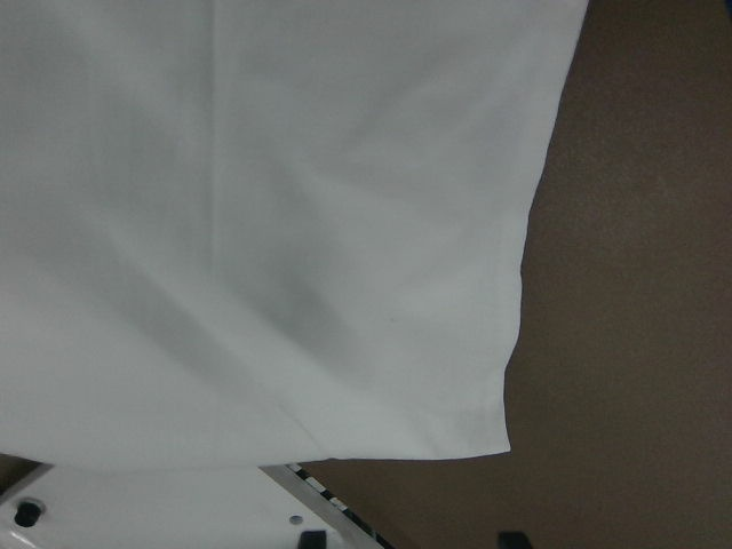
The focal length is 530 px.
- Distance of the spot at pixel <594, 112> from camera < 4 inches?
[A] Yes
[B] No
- B
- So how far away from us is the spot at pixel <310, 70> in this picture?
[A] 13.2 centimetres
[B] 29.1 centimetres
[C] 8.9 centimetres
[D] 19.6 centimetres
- D
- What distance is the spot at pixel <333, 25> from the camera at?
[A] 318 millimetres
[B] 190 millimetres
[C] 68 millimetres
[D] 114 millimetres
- B
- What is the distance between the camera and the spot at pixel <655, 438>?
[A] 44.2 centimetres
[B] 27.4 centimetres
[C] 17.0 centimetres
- B
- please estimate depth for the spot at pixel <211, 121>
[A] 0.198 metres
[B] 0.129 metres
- A
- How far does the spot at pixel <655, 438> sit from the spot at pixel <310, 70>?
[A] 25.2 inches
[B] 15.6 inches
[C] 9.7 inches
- C
